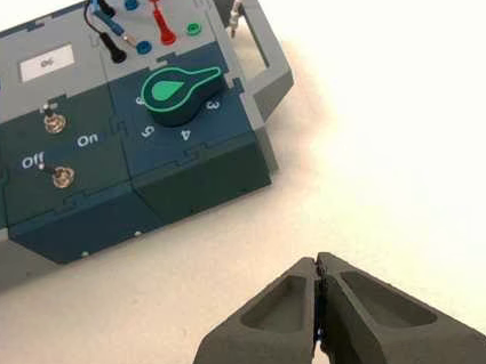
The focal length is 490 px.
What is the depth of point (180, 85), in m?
0.37
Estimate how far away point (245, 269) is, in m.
0.41
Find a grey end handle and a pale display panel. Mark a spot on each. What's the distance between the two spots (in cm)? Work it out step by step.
Grey end handle: at (268, 55), depth ≈ 39.5 cm
Pale display panel: at (46, 63), depth ≈ 42.7 cm
Gap across the image ≈ 19.7 cm
Depth gap = 42.7 - 39.5 = 3.2 cm
Straight-line distance = √(gap across the image² + depth gap²) = √(19.7² + 3.2²) = 20.0 cm
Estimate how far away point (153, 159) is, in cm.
36.7
